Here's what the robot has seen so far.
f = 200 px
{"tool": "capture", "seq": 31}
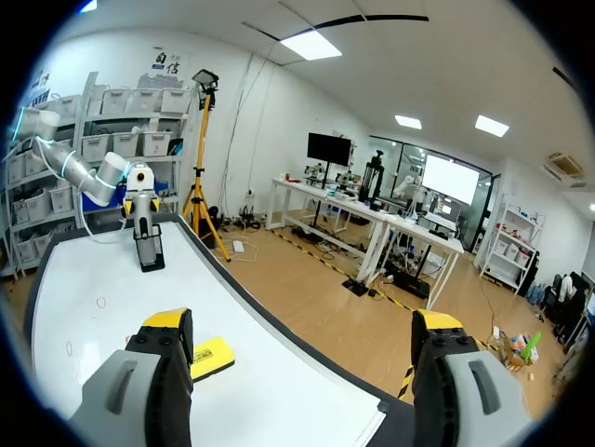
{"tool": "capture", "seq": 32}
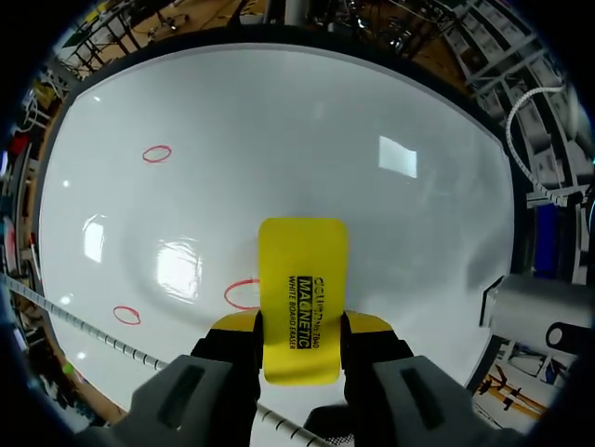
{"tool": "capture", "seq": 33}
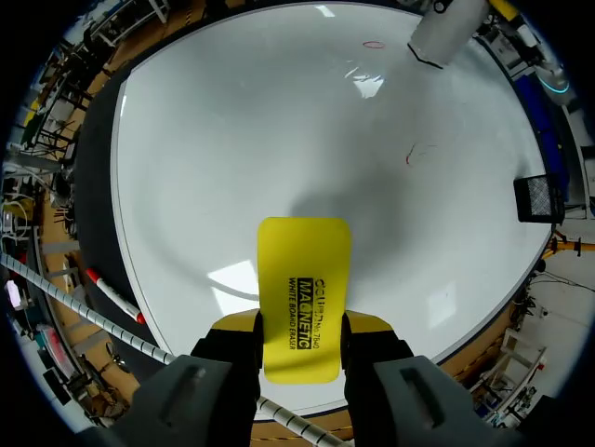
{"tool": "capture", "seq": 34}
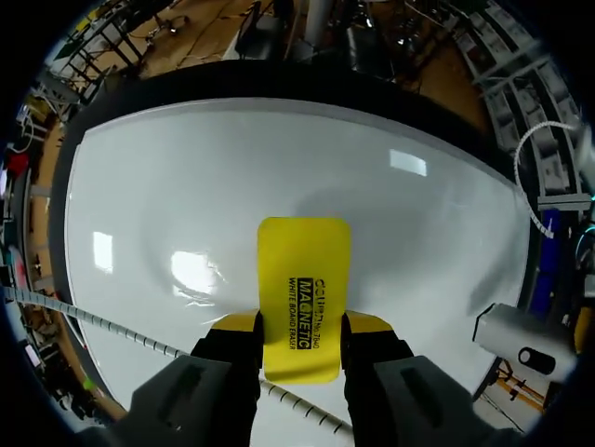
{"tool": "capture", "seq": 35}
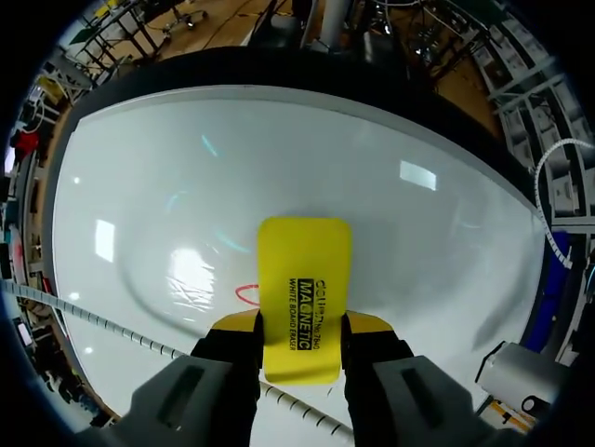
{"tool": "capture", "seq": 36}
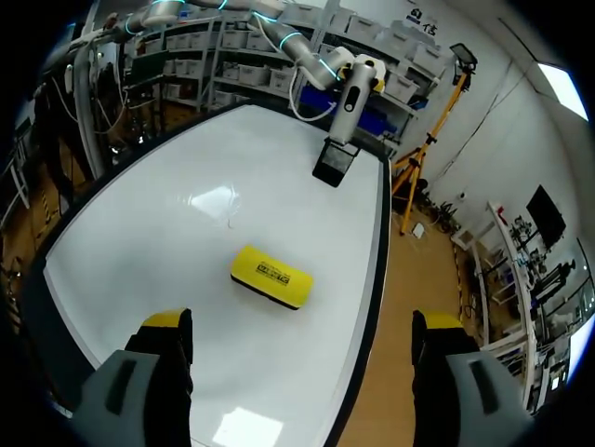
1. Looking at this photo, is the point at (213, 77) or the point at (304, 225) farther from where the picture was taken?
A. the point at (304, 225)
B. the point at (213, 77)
B
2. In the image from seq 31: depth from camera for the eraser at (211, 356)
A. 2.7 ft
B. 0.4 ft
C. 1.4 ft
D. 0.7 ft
D
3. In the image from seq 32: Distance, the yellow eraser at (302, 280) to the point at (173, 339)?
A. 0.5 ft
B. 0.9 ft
A
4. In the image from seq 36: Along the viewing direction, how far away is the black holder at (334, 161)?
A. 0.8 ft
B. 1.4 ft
B
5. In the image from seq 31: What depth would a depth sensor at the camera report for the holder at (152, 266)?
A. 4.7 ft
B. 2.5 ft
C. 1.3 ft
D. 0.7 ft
C
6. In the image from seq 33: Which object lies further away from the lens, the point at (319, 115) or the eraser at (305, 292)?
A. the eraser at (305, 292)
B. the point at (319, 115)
B
